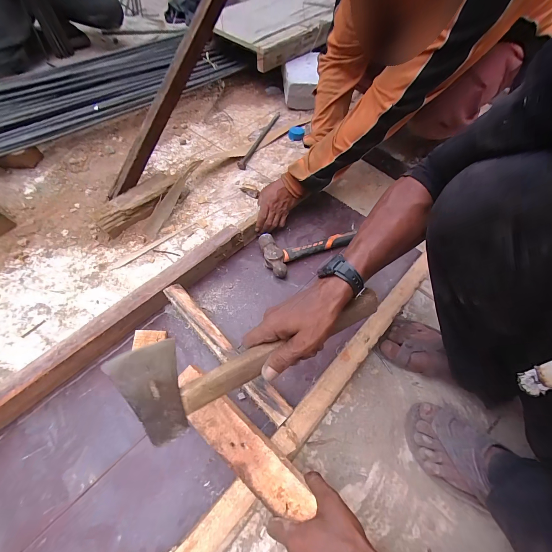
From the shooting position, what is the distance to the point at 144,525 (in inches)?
15.55

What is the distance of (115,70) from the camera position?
0.99 m

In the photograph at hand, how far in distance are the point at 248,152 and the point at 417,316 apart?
0.71 meters

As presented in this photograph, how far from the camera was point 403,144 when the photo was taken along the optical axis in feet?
2.53

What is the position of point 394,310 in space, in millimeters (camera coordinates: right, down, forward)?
(236, 69, 533)

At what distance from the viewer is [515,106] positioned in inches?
9.17

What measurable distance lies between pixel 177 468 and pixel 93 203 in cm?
70.7

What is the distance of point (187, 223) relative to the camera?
0.73 meters

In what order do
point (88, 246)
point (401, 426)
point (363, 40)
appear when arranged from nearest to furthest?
1. point (401, 426)
2. point (363, 40)
3. point (88, 246)

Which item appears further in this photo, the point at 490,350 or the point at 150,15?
the point at 150,15

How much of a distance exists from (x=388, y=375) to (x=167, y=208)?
26.83 inches

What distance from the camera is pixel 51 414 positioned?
0.47 metres

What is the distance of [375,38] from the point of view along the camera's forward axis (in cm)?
56.7

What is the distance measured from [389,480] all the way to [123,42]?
2.02 metres

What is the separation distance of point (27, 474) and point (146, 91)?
3.601 feet

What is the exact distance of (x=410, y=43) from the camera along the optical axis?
0.66m

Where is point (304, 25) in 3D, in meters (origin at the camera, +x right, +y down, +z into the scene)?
(0.112, -0.974, 1.040)

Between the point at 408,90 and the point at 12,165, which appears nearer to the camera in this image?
the point at 408,90

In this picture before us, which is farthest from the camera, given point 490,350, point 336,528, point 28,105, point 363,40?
point 28,105

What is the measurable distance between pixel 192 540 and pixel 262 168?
0.86 metres

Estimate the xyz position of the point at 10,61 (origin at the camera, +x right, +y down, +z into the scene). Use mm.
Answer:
(-1037, -841, 1045)

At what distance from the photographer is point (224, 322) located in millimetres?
565

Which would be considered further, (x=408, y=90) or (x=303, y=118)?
(x=303, y=118)
